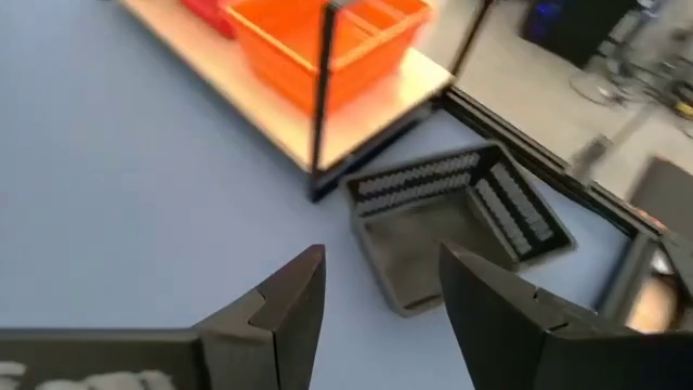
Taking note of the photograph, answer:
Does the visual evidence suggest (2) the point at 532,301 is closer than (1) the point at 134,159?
Yes

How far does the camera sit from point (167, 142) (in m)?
0.325

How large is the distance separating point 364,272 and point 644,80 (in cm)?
240.5

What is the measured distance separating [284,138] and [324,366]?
178mm

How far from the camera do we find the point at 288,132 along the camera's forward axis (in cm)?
29.6

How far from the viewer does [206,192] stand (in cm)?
30.2

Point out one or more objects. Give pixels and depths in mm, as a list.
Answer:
- loose black basket [455, 212]: 323 mm

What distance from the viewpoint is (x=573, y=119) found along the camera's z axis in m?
1.675

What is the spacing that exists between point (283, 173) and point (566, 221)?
27.4cm

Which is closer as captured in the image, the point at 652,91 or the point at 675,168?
the point at 675,168

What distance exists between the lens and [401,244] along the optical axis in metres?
0.298

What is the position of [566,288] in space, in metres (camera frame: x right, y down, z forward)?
(0.187, 0.079, 0.296)

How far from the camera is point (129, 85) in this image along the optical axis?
0.357 metres

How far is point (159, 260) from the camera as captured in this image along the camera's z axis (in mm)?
265

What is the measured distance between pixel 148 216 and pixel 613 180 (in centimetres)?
178.4

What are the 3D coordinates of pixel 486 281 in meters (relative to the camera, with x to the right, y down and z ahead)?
(0.031, 0.019, 0.077)

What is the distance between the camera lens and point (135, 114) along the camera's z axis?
0.337 m

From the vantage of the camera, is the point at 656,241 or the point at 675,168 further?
the point at 675,168
